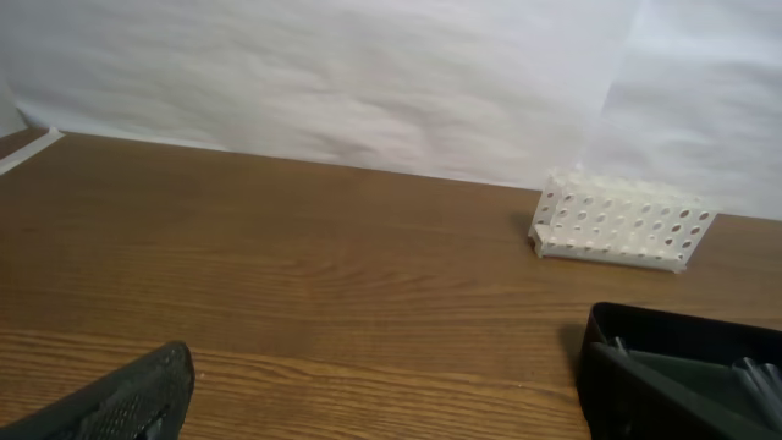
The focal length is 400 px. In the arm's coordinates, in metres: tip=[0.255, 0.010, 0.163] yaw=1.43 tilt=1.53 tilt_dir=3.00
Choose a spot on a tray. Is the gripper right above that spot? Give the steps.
Tray: at (684, 328)
Going straight down, the gripper lands: below the image
Error right in the image ≈ 0.271 m
Error up in the image ≈ 0.206 m
Image right, in the arm's axes = (cos(yaw), sin(yaw)) = (cos(1.43), sin(1.43)) = (0.140, 0.990)
Image up, in the arm's axes = (-sin(yaw), cos(yaw)) = (-0.990, 0.140)
Move = error right × image right + error up × image up = 0.271 × (0.140, 0.990) + 0.206 × (-0.990, 0.140) = (-0.166, 0.297) m
Target = tip + move = (0.255, 0.010) + (-0.166, 0.297) = (0.089, 0.307) m
Distance to move = √((-0.166)² + 0.297²) = 0.340 m
Lined up (within 0.02 m)? 0.340 ≥ 0.02, so no
